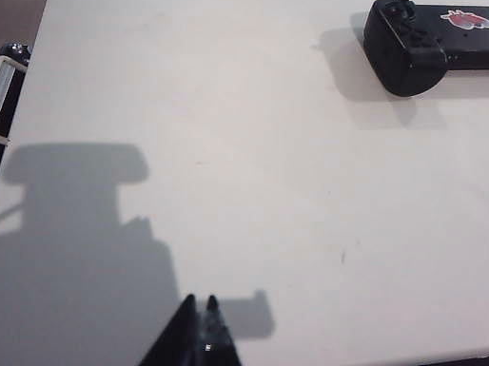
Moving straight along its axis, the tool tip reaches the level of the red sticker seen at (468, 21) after 35.9 centimeters.
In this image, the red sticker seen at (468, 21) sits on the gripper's right.
